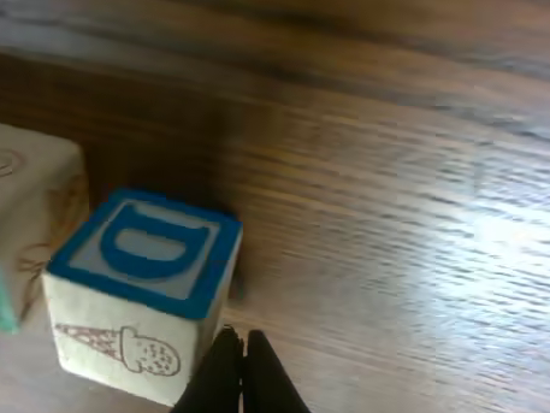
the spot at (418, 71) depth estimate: 0.06 m
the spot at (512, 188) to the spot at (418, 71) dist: 0.03 m
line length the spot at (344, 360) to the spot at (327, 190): 0.05 m
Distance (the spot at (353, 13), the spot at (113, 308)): 0.06 m
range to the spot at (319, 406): 0.12 m
